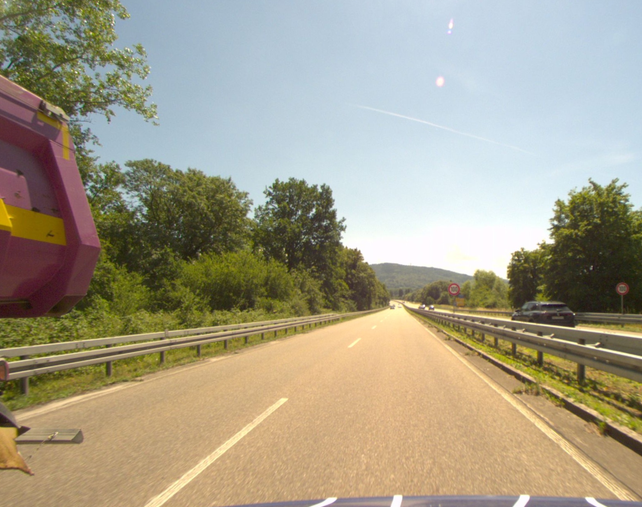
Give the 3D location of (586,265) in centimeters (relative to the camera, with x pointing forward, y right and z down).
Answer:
(2862, 2291, 76)

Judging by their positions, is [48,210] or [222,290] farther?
[222,290]

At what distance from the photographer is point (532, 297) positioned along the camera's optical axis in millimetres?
44415

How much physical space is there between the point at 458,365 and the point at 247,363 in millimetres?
6411

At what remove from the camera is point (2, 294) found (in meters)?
3.07

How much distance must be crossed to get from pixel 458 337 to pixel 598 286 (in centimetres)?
2178

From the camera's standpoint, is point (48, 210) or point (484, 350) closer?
point (48, 210)

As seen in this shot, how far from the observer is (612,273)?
2626 centimetres

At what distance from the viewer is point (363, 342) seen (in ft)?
54.5

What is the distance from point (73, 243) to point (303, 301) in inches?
1334

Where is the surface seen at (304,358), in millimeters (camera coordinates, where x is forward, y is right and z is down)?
(12268, -471, 3448)

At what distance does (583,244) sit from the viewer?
27179 millimetres

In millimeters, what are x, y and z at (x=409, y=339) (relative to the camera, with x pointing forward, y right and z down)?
(18124, 4491, 4308)

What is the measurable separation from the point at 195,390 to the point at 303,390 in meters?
2.41

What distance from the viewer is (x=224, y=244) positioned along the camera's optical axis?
5048 cm

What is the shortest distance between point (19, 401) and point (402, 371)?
7.34 meters

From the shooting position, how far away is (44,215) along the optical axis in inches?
132

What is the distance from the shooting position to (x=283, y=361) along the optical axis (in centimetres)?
1182

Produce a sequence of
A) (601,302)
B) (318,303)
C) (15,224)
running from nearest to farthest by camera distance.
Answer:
(15,224)
(601,302)
(318,303)

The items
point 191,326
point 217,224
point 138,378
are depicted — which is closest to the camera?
point 138,378

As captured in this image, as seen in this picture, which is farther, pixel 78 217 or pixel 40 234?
pixel 78 217

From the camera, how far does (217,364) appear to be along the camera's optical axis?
472 inches

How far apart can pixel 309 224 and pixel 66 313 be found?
187 feet
